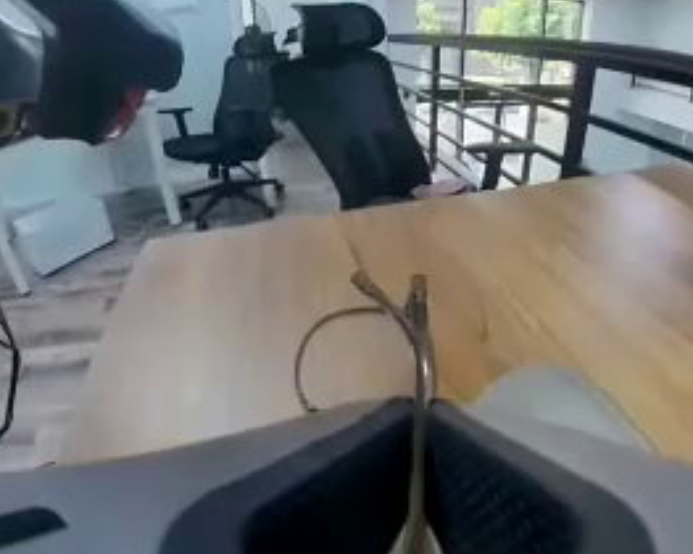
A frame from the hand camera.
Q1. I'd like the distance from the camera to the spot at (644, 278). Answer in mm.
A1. 360

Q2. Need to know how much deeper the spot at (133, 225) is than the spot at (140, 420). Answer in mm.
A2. 2106

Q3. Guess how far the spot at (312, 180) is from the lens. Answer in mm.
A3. 2893

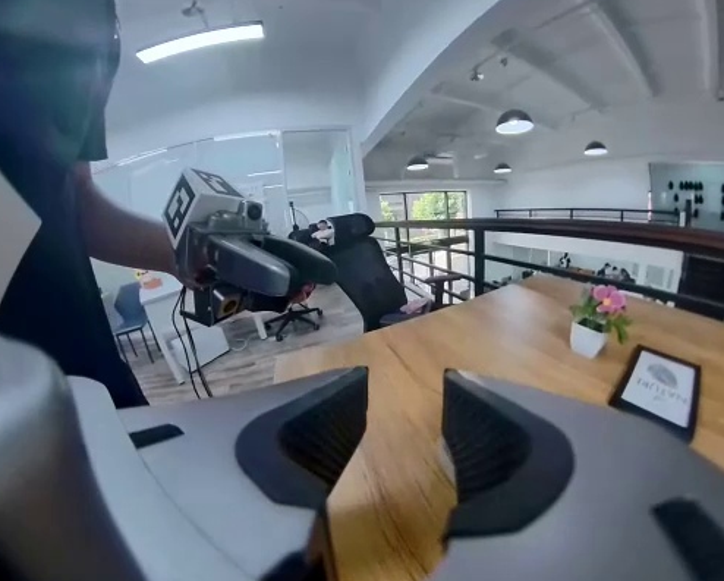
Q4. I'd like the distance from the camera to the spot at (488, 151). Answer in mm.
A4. 4629

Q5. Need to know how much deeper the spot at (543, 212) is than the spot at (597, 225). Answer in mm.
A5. 3828

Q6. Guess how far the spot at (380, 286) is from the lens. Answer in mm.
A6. 1317

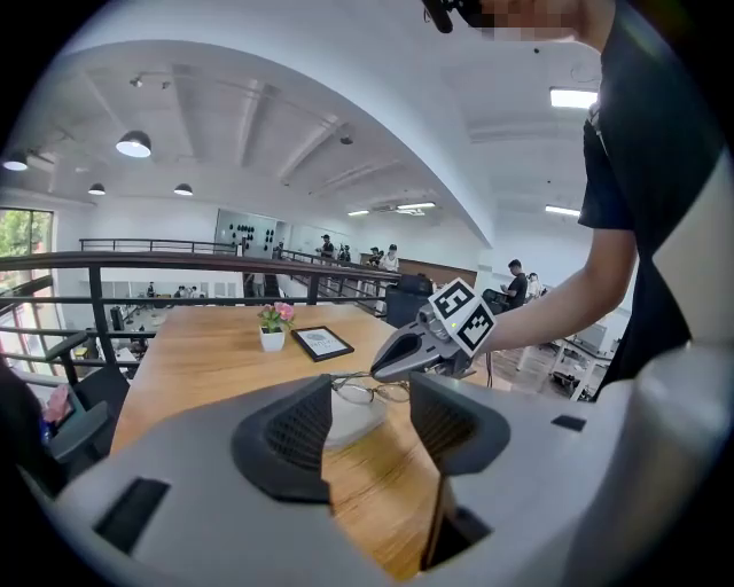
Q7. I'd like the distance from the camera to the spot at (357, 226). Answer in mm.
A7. 5687

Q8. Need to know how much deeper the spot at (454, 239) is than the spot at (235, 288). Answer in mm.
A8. 1171

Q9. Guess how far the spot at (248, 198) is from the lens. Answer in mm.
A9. 4279

